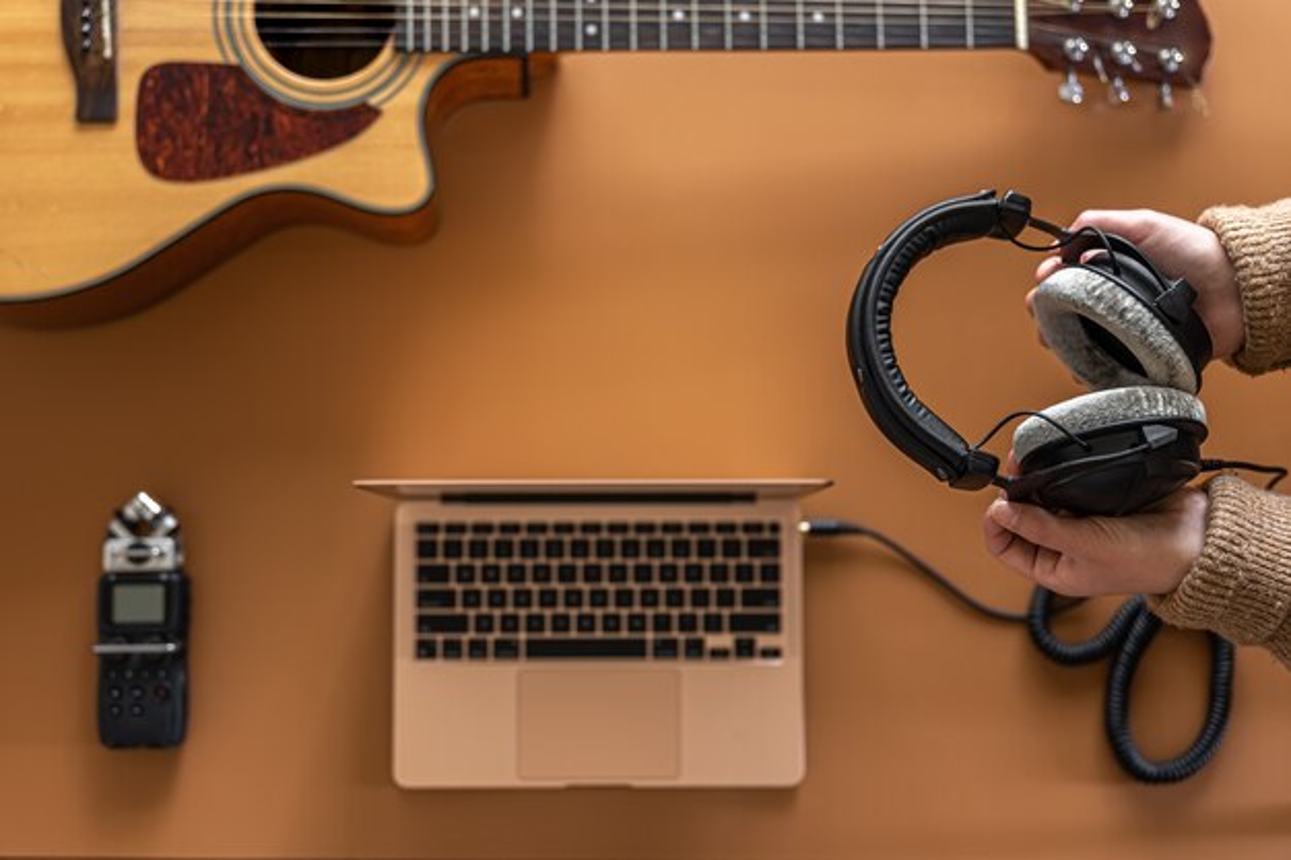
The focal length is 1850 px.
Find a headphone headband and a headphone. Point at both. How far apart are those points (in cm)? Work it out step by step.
Headphone headband: pixel (879, 339), depth ≈ 105.9 cm
Headphone: pixel (1083, 333), depth ≈ 112.3 cm
Difference across the image ≈ 13.2 cm
Depth difference = 112.3 − 105.9 = 6.4 cm
Distance = √(difference across the image² + depth difference²) = √(13.2² + 6.4²) = 14.7 cm
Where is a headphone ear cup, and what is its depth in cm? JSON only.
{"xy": [1110, 450], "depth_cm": 105.4}
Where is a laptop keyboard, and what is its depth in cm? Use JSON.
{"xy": [601, 590], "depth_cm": 134.4}
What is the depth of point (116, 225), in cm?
128.9
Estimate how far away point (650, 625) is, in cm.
134.3
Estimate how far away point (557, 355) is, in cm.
138.9
